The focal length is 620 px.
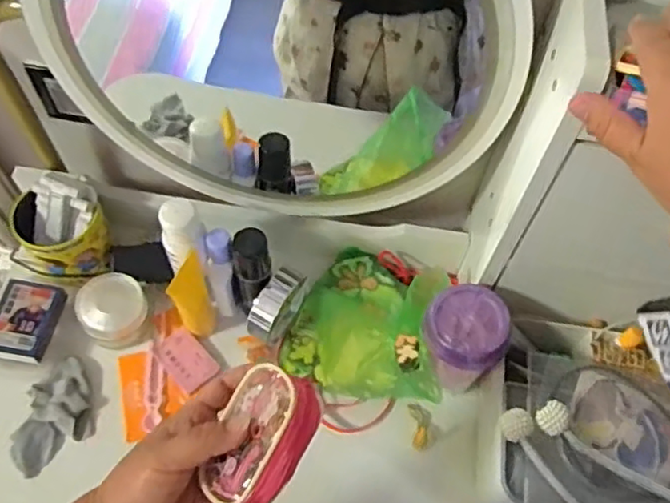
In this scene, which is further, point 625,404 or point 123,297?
point 123,297

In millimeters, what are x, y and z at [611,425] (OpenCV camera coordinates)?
(248, 156, 551)

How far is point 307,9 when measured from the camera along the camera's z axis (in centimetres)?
94.6

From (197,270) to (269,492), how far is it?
29.9cm

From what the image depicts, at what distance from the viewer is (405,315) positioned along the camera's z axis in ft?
1.932

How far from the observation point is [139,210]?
739mm

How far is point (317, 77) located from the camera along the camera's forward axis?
1.002 metres

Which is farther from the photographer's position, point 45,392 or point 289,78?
point 289,78

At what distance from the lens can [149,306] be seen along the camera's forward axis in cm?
70.2

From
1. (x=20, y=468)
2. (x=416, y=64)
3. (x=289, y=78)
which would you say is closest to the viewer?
(x=20, y=468)

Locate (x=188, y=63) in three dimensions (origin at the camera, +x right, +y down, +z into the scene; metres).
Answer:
(-0.360, -0.462, 1.543)

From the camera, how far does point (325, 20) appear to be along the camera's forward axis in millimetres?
925

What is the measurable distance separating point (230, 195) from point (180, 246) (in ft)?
0.288

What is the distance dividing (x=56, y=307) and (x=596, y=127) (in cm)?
56.2

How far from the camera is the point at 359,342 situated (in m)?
0.586

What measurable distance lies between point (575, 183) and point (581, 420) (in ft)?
0.755

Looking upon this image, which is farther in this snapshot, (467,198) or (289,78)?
(289,78)

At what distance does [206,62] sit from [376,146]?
3.593 ft

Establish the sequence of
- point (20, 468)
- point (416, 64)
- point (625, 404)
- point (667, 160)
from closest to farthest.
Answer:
point (667, 160) < point (625, 404) < point (20, 468) < point (416, 64)

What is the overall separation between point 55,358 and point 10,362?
1.67 inches

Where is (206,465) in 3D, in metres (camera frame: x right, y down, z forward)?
(-0.079, 0.132, 0.386)

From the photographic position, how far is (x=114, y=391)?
2.155 ft

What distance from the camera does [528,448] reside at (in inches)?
20.65
